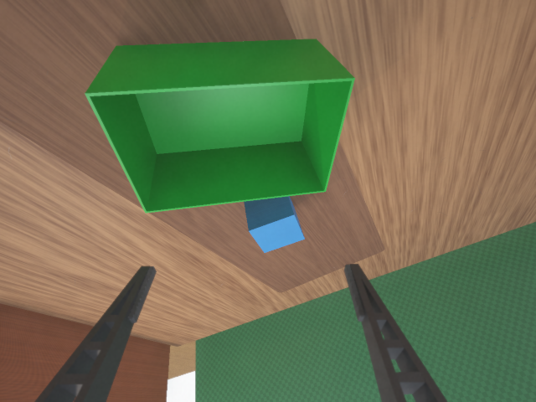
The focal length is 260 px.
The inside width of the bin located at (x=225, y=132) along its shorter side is 0.10 m.
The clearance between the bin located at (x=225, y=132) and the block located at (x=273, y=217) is 0.06 m.
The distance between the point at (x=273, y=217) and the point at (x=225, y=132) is 0.11 m.
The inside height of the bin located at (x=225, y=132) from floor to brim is 0.08 m.
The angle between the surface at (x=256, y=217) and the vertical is 0°.
